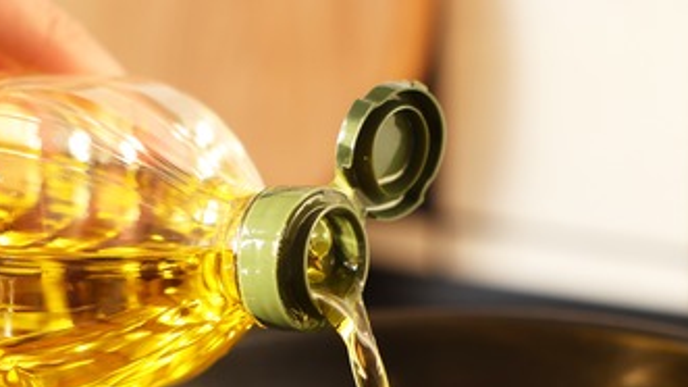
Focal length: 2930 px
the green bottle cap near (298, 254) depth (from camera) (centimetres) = 69
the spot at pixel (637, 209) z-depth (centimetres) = 100
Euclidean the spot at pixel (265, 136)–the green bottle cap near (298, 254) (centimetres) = 33
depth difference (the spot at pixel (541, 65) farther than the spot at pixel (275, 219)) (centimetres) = 32
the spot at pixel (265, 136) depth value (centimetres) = 102
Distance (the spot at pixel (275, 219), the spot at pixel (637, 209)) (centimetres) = 34
